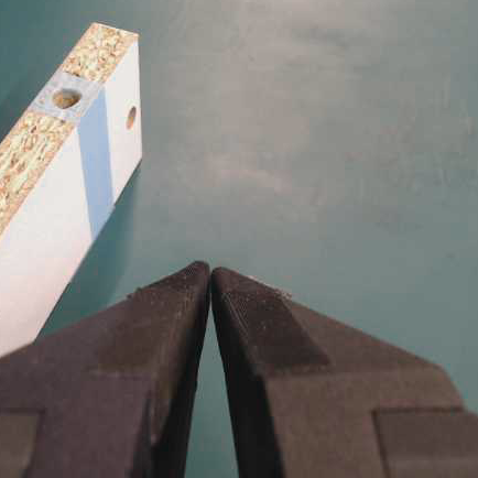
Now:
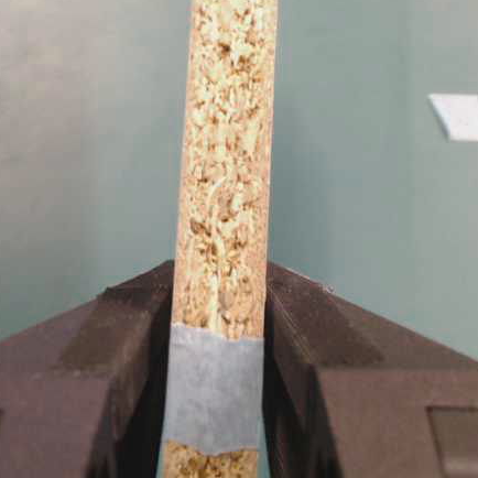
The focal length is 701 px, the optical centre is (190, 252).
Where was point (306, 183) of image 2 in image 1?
out of view
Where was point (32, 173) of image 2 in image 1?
out of view
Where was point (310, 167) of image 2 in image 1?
out of view
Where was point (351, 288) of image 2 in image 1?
out of view
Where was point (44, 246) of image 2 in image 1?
out of view
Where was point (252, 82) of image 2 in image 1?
out of view
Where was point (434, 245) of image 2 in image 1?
out of view
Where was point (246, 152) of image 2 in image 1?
out of view
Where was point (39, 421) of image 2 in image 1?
on the gripper
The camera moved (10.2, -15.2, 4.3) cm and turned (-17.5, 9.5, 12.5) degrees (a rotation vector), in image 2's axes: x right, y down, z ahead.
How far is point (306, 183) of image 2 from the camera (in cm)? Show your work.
Match in image 1: out of view, so can't triangulate
Depth ≈ 22.7 cm
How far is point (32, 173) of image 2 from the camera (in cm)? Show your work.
Match in image 1: out of view, so can't triangulate
Depth ≈ 22.1 cm
